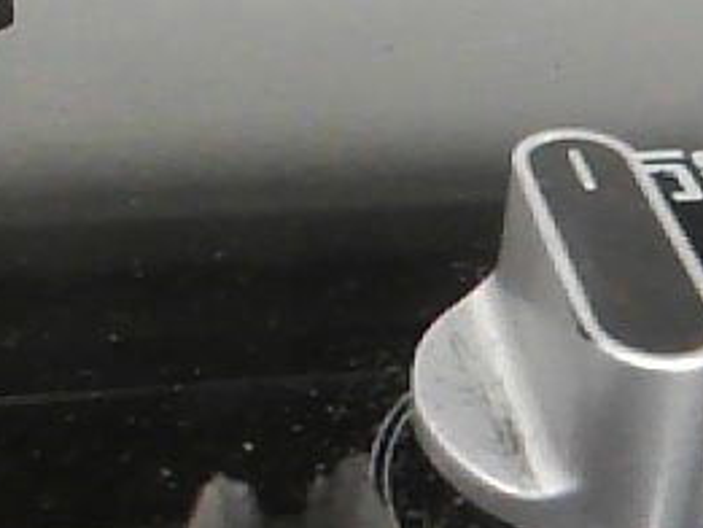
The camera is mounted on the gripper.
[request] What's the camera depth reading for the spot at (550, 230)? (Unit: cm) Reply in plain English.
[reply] The depth of the spot at (550, 230) is 15cm.
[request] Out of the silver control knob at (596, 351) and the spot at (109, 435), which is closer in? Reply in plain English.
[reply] Of the spot at (109, 435) and the silver control knob at (596, 351), the one nearer the lens is the silver control knob at (596, 351).
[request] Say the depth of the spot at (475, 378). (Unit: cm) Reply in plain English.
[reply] The z-distance from the camera to the spot at (475, 378) is 17cm.
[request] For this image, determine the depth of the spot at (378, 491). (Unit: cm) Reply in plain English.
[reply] The distance from the camera to the spot at (378, 491) comes out to 17cm.
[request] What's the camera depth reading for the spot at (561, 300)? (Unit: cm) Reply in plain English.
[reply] Looking through the camera, the spot at (561, 300) is about 15cm away.
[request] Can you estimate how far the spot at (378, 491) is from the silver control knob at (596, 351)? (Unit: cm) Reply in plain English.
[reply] Between the silver control knob at (596, 351) and the spot at (378, 491), the distance is 4cm.
